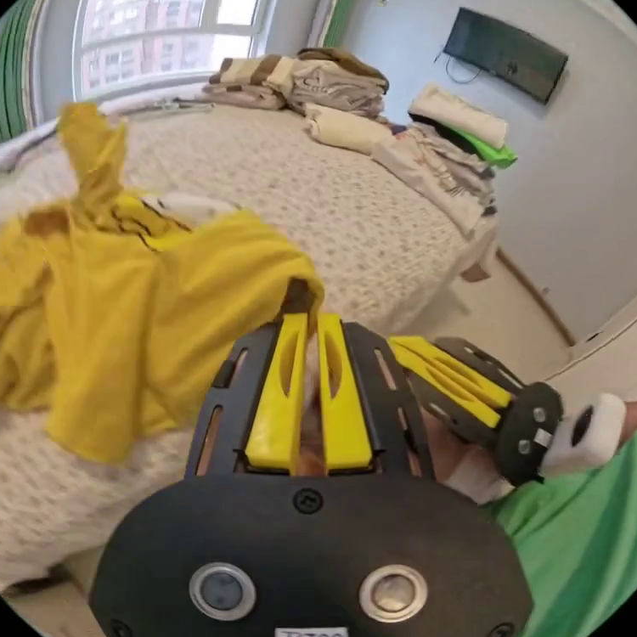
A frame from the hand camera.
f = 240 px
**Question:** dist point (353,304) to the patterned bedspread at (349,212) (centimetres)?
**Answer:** ~21.5 centimetres.

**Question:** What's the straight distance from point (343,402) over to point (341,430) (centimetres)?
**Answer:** ~1.1 centimetres.

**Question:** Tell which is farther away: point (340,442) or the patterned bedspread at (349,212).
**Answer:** The patterned bedspread at (349,212).

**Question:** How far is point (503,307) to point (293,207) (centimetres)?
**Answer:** ~203.7 centimetres.

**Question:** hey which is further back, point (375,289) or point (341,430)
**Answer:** Point (375,289).

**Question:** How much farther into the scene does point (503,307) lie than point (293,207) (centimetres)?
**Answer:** ~125.7 centimetres.

